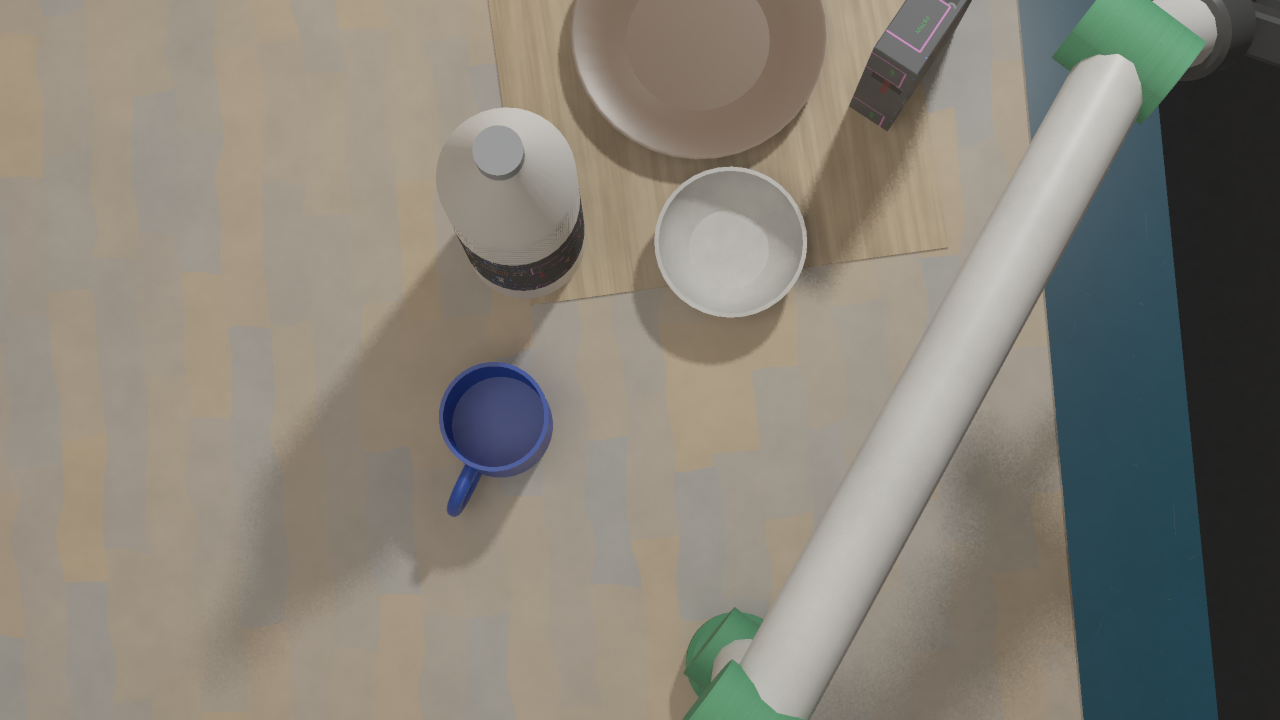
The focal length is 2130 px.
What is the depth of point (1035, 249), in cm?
107.9
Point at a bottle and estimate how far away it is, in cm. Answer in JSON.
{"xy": [513, 201], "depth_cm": 128.8}
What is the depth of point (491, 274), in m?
1.47
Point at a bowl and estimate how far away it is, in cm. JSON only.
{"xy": [730, 242], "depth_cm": 155.5}
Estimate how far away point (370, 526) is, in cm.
153.7
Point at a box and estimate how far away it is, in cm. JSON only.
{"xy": [905, 57], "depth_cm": 140.1}
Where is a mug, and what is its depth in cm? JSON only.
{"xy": [493, 425], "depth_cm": 154.1}
